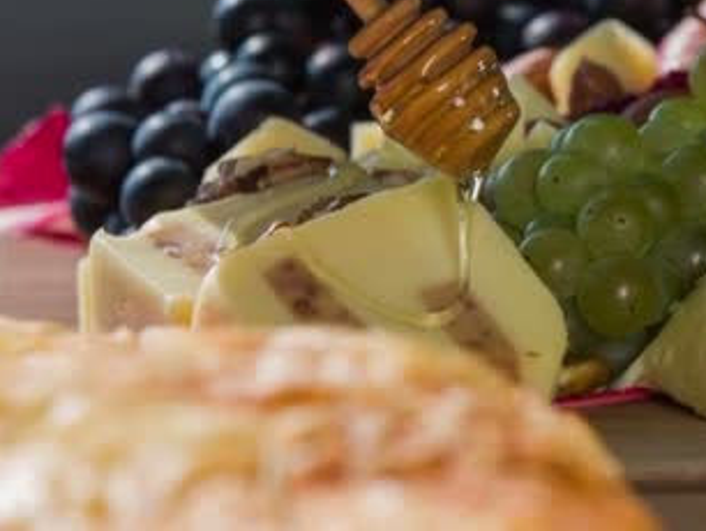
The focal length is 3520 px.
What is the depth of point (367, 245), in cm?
79.7
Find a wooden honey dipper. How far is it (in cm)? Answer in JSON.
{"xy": [395, 38], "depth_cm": 81.5}
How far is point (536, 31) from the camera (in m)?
1.031
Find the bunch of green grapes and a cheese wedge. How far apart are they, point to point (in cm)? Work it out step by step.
Bunch of green grapes: pixel (697, 185), depth ≈ 83.1 cm
Cheese wedge: pixel (397, 280), depth ≈ 79.7 cm
Gap across the image ≈ 7.3 cm
Depth gap = 83.1 - 79.7 = 3.4 cm
Total distance = sqrt(gap across the image^2 + depth gap^2) = sqrt(7.3^2 + 3.4^2) = 8.1 cm
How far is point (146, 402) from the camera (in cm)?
58.2
